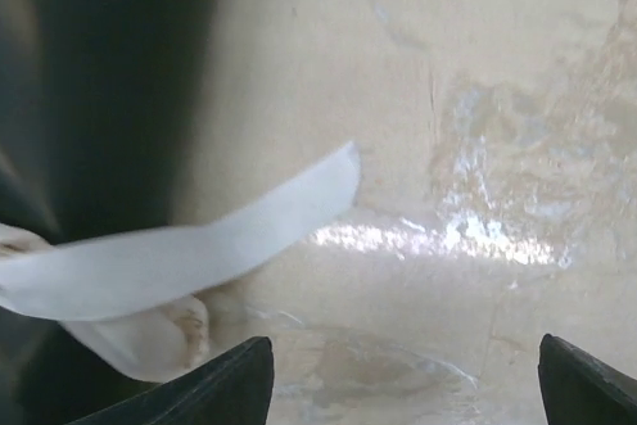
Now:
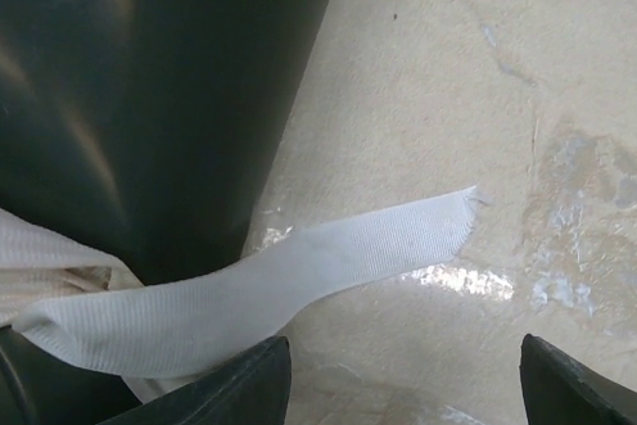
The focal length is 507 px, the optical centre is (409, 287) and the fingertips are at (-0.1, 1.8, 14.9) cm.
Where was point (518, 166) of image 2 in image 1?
[420, 123]
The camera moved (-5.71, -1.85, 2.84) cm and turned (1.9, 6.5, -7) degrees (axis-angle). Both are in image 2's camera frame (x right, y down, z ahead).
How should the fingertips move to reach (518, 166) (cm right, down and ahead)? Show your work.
Same point in image 1: (420, 123)
Lens distortion: small
With the camera's turn undone = (420, 123) rotated by (-1.9, -6.5, 7) degrees = (381, 140)
Parallax in x = 381 - 518 = -137 px
Pixels from centre = 381 - 409 = -28 px
Depth = (focal length × move right - pixels from centre × move ahead) / parallax = (507 × (-5.71) - (-28) × 2.84) / (-137) = (-2894.97 - (-79.52)) / (-137) = -2815.45 / (-137) = 20.6 cm
Right of the camera = (x - centre x) × depth / focal length = (518 - 409) × 20.6 / 507 = 4.4 cm
Down from the camera = (y - centre y) × depth / focal length = (166 - 287) × 20.6 / 507 = -4.9 cm
Offset = (right, down, depth) - fingertips = (4.4, -4.9, 20.6) - (-0.1, 1.8, 14.9) = (4.5, -6.7, 5.7) cm
Would closing now pinch that exact spot? no
